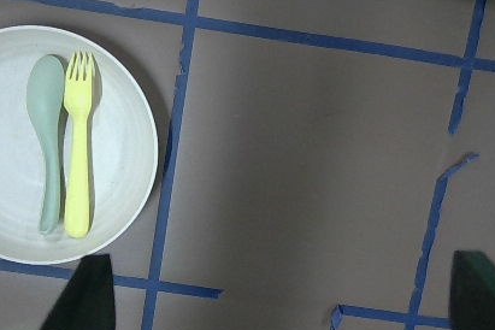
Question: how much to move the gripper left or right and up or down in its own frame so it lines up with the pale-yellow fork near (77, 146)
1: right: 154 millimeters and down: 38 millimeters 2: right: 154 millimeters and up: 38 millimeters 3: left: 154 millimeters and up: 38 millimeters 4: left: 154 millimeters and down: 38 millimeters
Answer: 4

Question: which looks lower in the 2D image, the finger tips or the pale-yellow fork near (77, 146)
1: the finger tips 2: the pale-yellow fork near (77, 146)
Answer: 1

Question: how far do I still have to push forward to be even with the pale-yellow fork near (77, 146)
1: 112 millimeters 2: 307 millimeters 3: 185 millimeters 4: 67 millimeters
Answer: 2

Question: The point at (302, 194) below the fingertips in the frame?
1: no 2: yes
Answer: 1

